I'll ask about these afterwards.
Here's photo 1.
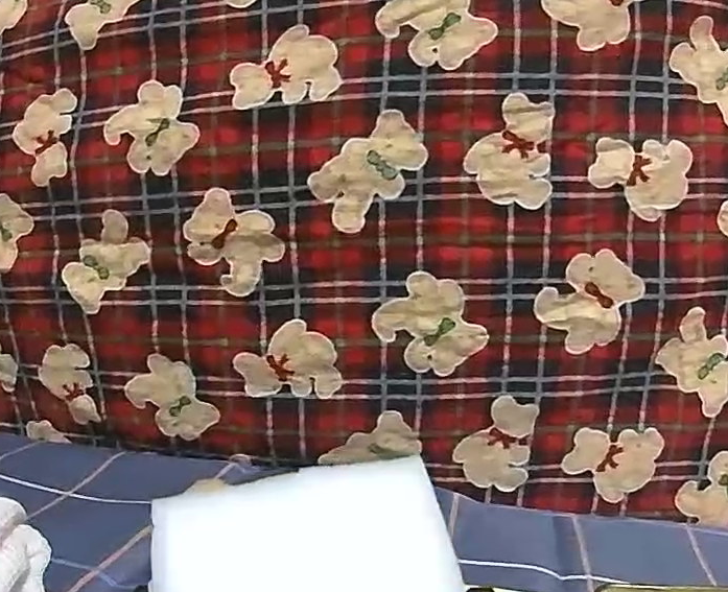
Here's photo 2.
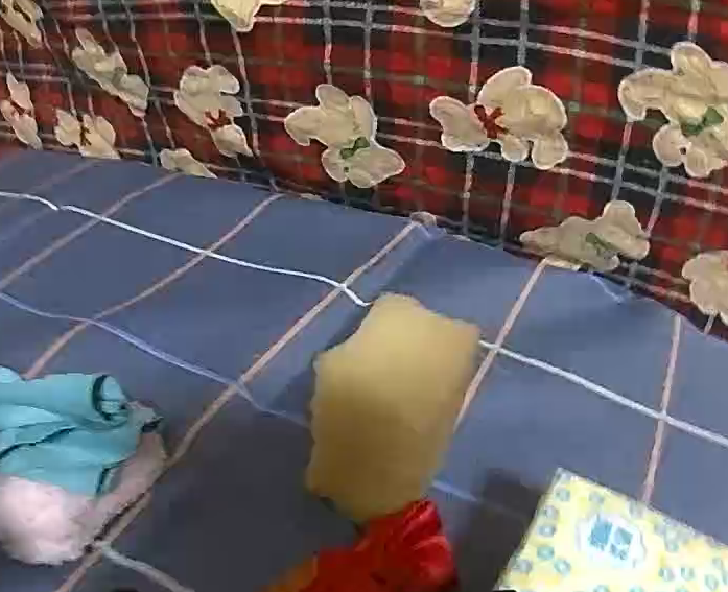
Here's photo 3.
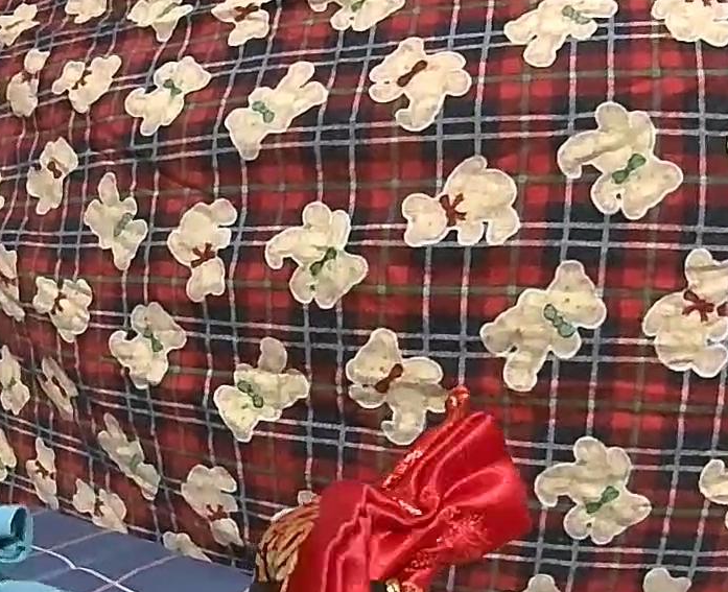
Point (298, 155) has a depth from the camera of 44.1cm.
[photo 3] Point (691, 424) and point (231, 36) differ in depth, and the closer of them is point (691, 424).
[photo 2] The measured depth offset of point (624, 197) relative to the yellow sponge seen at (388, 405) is 14.6cm.
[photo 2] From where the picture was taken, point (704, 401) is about 29.5cm away.
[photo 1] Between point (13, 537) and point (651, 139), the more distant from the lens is point (651, 139).
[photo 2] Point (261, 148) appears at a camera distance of 41.8cm.
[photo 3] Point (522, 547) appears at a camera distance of 39.2cm.
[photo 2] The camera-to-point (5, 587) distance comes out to 17.8cm.
